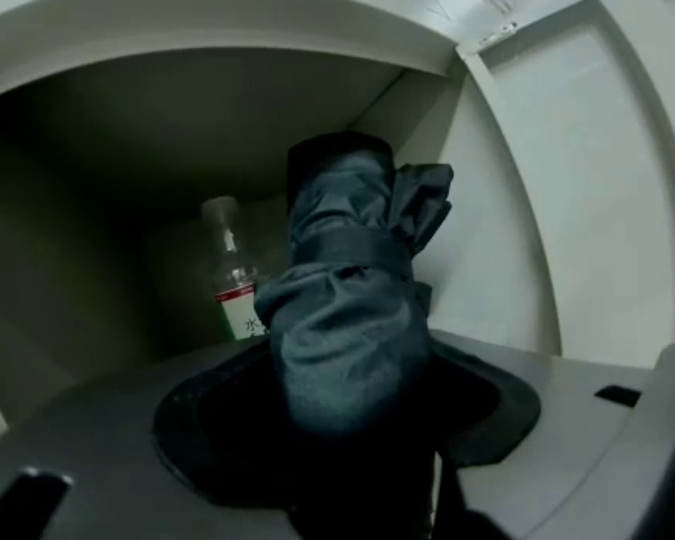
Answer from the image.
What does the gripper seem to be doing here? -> It seems to be holding or reaching for the folded dark item, perhaps to put it in the compartment or take it out.
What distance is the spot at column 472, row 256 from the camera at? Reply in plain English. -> The camera sees the spot at column 472, row 256 at a depth of 17.2cm.
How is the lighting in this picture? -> The lighting is dim, with deep shadow on the left and a brighter area on the right.
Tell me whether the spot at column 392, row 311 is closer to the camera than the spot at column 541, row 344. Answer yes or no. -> Yes.
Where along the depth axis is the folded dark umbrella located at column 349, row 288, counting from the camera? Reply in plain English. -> Measured from the camera, the folded dark umbrella located at column 349, row 288 is 9.1cm away.
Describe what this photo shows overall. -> A dark, folded fabric item that looks like a compact umbrella stands upright in the center, close to the camera. Behind it to the left is a clear bottle with a red, white and green label, inside a shadowy, pale-walled compartment. Dark gripper parts appear along the lower part of the view.
